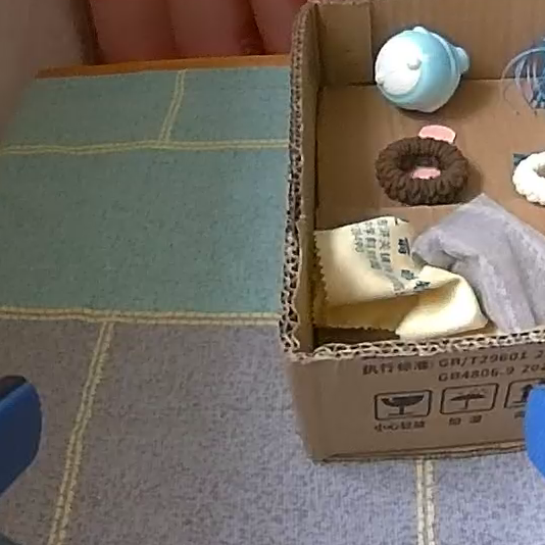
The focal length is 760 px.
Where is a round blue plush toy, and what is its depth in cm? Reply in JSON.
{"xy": [420, 71], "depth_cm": 40.5}
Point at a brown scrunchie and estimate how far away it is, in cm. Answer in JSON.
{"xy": [423, 168], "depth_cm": 39.7}
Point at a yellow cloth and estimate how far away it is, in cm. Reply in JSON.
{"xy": [385, 276], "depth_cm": 31.0}
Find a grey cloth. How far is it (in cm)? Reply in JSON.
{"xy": [507, 270], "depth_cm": 30.7}
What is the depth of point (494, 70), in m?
0.453
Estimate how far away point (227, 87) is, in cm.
49.1
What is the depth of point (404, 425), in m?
0.277
